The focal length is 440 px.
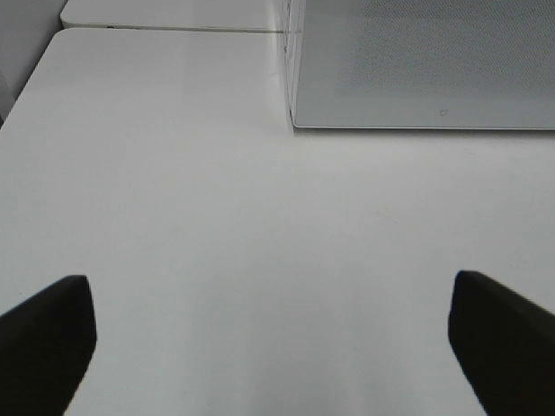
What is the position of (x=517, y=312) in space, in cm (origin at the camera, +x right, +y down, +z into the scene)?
(5.1, 2.2, 9.6)

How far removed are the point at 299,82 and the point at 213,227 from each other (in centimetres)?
18.1

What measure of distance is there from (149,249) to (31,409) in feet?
1.114

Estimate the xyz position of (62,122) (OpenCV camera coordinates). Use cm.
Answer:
(-26.2, -10.4, 54.0)

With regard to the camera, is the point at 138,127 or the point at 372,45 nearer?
the point at 372,45

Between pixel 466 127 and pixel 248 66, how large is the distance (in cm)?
30.2

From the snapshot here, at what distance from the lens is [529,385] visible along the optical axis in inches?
3.60

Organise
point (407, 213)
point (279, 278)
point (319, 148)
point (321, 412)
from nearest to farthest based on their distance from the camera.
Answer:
point (321, 412) < point (279, 278) < point (407, 213) < point (319, 148)

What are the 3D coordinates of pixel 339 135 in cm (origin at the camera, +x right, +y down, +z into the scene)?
(7.5, -8.8, 53.3)

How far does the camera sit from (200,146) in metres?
0.517

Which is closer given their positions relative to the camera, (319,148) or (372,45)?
(372,45)

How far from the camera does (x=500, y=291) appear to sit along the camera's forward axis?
0.106 meters

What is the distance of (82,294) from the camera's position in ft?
0.372

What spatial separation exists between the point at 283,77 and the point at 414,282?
34.0cm

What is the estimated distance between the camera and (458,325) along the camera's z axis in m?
0.119

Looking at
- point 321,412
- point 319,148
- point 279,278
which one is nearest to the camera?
point 321,412

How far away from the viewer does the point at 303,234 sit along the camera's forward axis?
1.442 feet

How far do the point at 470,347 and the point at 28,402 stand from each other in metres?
0.101

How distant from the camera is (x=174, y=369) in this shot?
353 millimetres

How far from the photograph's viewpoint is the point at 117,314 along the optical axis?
1.252ft

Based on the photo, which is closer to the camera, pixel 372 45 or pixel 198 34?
pixel 372 45

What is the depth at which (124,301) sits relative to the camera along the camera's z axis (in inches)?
15.35

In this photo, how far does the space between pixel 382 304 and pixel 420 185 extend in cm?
15.4
